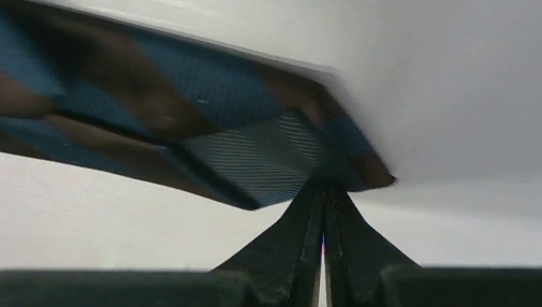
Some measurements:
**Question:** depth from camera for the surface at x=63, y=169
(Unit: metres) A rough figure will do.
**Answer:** 0.16 metres.

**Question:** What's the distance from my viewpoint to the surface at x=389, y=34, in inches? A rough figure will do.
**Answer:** 4 inches.

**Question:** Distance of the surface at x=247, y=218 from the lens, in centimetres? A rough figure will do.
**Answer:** 19 centimetres.

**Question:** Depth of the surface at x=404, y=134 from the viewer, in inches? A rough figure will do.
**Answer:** 5 inches.

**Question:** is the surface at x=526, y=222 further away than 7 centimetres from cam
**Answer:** Yes.

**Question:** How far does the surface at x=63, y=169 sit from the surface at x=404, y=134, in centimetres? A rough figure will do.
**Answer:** 11 centimetres.

